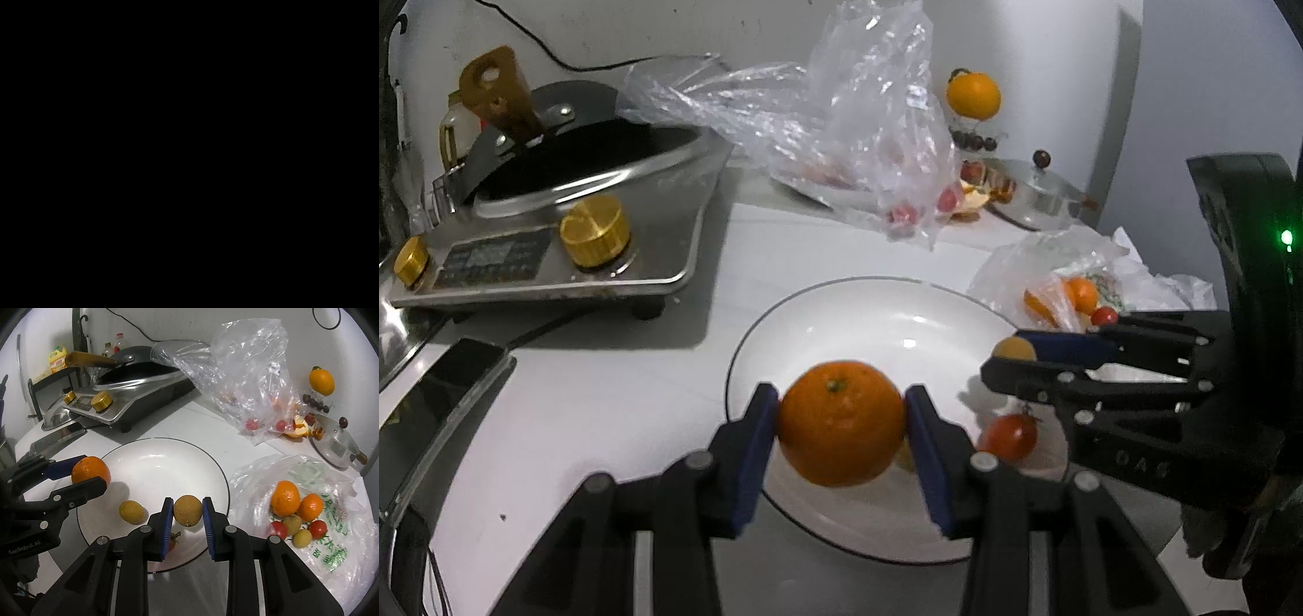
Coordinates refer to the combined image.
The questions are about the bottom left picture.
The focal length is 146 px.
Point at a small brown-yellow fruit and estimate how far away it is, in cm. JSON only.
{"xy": [187, 510], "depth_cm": 10.8}
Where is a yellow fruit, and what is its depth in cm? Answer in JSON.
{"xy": [131, 512], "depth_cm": 13.0}
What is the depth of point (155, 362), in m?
0.343
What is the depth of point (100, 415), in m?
0.210
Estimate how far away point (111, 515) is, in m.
0.147
